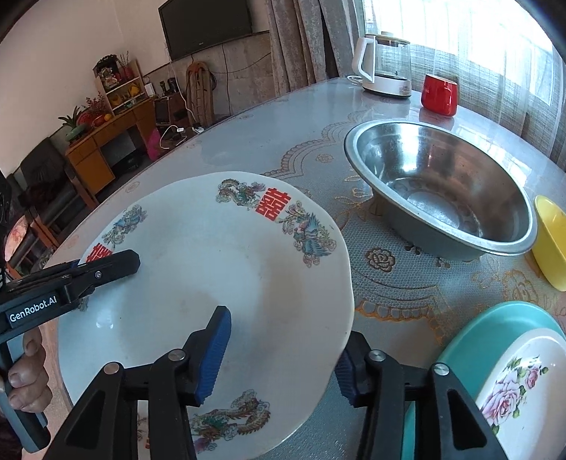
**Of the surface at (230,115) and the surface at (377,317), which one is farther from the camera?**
The surface at (230,115)

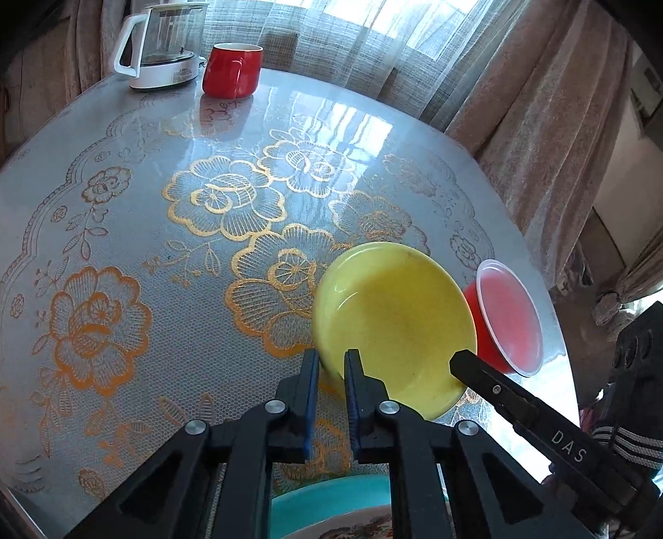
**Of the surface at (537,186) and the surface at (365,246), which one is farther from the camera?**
The surface at (537,186)

